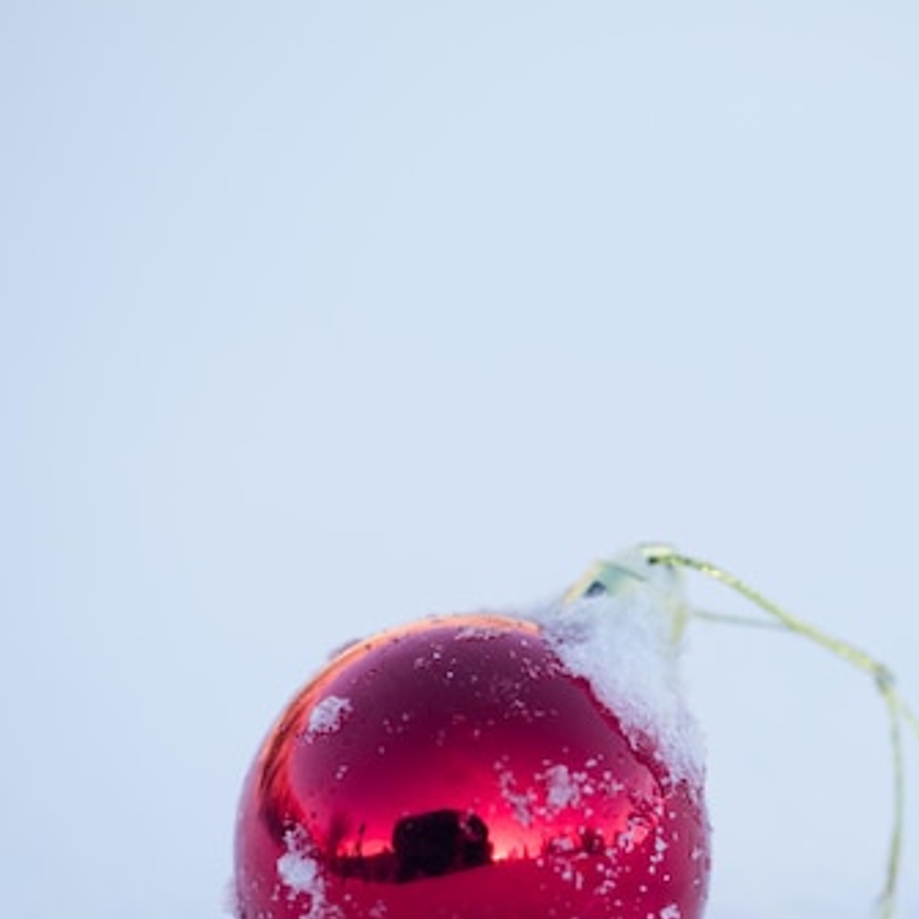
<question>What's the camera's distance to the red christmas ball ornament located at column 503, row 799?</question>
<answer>25.0 cm</answer>
